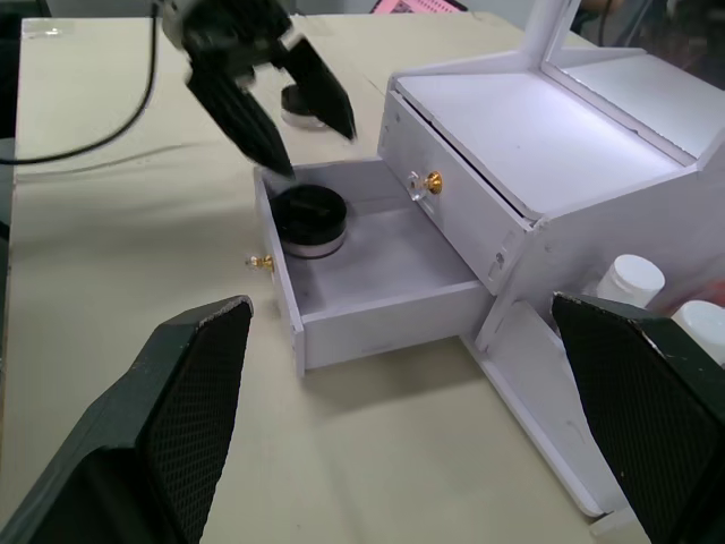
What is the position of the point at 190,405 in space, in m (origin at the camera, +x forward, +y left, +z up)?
(0.067, 0.026, -0.021)

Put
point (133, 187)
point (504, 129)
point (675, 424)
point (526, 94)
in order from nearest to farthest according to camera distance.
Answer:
point (675, 424), point (504, 129), point (526, 94), point (133, 187)

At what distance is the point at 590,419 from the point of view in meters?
0.089

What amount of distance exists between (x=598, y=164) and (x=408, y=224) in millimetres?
144

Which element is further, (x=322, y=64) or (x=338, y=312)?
(x=322, y=64)

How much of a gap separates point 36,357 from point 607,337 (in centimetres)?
29.8

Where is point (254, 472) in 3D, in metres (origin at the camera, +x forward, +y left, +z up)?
(0.227, 0.056, -0.104)

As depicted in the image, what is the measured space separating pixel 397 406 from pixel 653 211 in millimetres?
181

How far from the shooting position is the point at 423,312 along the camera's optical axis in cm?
25.5

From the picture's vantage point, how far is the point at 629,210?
0.755ft

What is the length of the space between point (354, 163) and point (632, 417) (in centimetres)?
28.5

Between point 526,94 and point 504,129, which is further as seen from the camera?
point 526,94

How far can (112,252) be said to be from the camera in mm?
321

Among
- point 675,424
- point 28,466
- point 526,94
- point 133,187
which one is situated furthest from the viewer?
point 133,187

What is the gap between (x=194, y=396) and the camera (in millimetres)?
69

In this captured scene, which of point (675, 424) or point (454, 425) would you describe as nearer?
point (675, 424)

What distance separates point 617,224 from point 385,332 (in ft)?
0.456

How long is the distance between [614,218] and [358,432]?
0.179 meters

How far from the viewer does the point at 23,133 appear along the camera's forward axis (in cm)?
40.8

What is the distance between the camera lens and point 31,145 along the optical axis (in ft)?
1.305

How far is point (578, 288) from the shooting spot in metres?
0.254

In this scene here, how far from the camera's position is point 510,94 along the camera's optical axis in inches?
12.10

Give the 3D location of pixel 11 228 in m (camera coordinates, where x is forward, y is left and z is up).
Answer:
(0.328, 0.264, 0.031)
